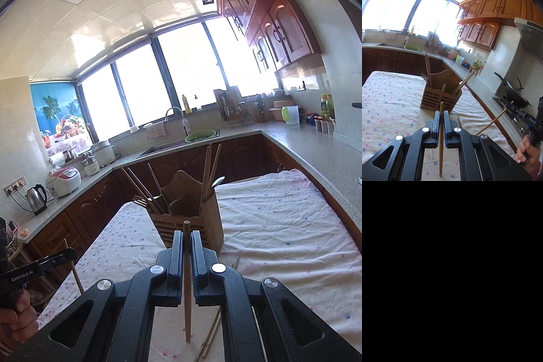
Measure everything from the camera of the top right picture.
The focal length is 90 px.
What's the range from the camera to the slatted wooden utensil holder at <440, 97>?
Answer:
About 34.2 centimeters from the camera.
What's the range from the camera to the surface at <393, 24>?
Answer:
About 110.8 centimeters from the camera.
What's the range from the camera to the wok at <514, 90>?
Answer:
About 57.1 centimeters from the camera.
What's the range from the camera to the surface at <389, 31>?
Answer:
About 103.9 centimeters from the camera.
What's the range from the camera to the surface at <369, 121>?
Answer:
About 17.3 centimeters from the camera.
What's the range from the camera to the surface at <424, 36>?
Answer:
About 156.0 centimeters from the camera.
